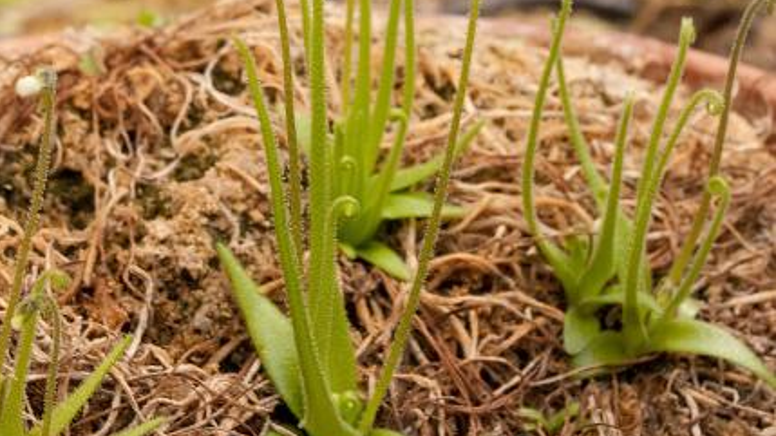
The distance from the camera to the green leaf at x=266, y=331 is 13 inches.
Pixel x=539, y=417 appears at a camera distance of 13 inches.
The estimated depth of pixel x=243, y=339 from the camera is 13 inches.
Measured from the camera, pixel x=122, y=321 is 13 inches away.
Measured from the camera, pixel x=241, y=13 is 15 inches away.
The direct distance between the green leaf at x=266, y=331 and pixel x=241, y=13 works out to 3 inches.
